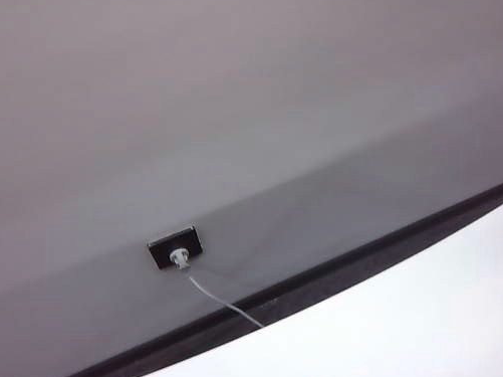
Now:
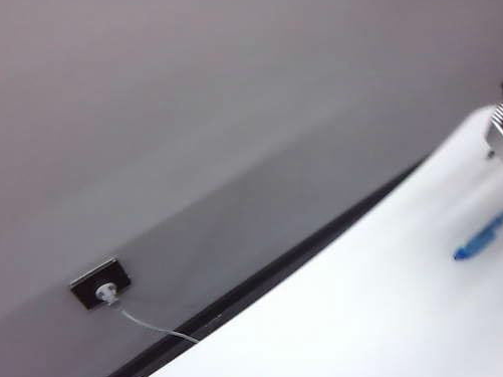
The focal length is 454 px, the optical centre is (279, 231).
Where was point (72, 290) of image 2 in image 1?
[150, 248]
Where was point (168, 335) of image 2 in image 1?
[225, 307]
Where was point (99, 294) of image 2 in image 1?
[173, 257]
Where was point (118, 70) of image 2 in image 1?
[232, 47]
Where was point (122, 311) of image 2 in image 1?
[190, 276]
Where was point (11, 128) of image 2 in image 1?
[126, 89]
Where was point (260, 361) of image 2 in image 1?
[328, 356]
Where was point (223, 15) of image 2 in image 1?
[342, 4]
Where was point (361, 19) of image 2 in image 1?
[482, 24]
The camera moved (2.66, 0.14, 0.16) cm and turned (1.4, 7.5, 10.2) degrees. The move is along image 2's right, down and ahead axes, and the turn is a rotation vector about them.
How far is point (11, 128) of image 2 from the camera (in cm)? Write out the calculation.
In image 1: (126, 89)
Lens distortion: small
With the camera's turn undone = (126, 89) rotated by (-1.4, -7.5, -10.2) degrees = (34, 129)
Shift in x = 34 − 11 = 23 px
Pixels from centre = 34 − 279 = -245 px
Depth = (focal length × move right − pixels from centre × move ahead) / shift = (454 × 2.66 − (-245) × 0.16) / 23 = (1207.64 − (-39.2)) / 23 = 1246.84 / 23 = 54.2 cm
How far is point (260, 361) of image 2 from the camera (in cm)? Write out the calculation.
In image 1: (328, 356)
Lens distortion: small
With the camera's turn undone = (328, 356) rotated by (-1.4, -7.5, -10.2) degrees = (291, 361)
Shift in x = 291 − 260 = 31 px
Pixels from centre = 291 − 279 = 12 px
Depth = (focal length × move right − pixels from centre × move ahead) / shift = (454 × 2.66 − 12 × 0.16) / 31 = (1207.64 − 1.92) / 31 = 1205.72 / 31 = 38.9 cm
